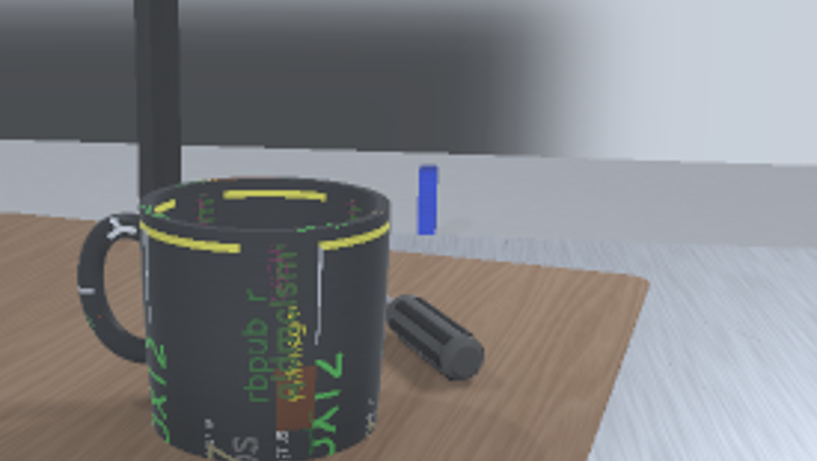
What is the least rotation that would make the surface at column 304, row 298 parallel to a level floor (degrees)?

88 degrees.

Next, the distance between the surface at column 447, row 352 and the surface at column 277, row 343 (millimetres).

106 millimeters.

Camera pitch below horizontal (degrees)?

14 degrees.

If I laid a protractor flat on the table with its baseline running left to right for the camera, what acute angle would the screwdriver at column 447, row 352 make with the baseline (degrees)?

67 degrees.

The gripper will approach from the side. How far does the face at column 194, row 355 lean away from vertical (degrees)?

3 degrees.

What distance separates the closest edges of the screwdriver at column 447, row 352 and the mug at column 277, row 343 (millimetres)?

34 millimeters.

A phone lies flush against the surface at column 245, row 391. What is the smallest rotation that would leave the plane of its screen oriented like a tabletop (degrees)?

87 degrees.

